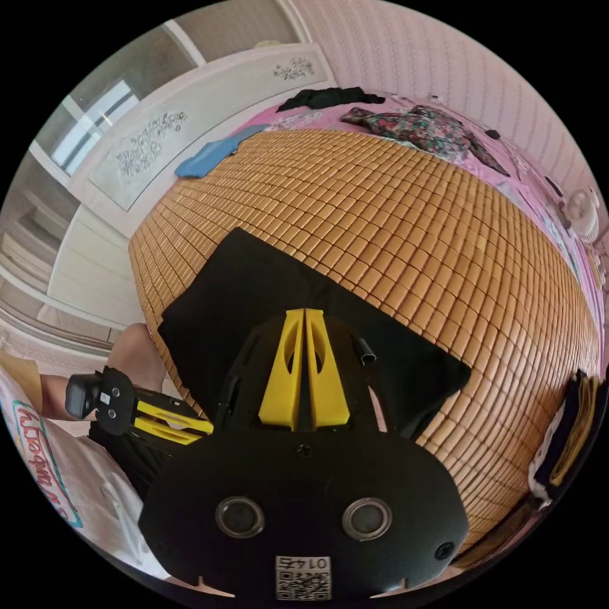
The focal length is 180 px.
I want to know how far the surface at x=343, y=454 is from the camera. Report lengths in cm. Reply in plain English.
Approximately 4.2 cm.
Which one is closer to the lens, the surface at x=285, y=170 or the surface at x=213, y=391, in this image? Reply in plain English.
That would be the surface at x=213, y=391.
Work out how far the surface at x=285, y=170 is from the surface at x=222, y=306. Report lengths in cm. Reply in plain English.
Estimated: 38.8 cm.
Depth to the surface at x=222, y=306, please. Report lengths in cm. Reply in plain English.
It's 30.2 cm away.
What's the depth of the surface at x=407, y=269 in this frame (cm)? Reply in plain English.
25.0 cm.
